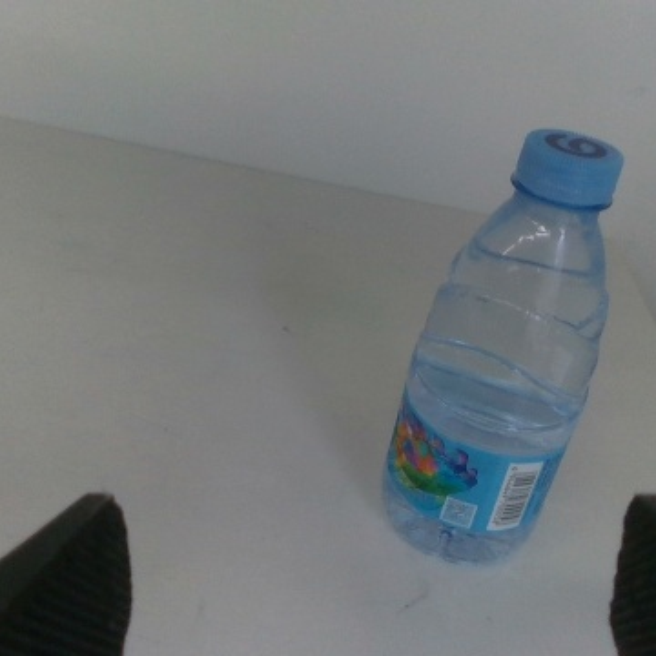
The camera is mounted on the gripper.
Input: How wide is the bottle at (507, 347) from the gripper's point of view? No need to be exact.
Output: Around 2 inches
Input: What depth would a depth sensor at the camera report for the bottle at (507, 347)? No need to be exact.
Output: Around 10 inches
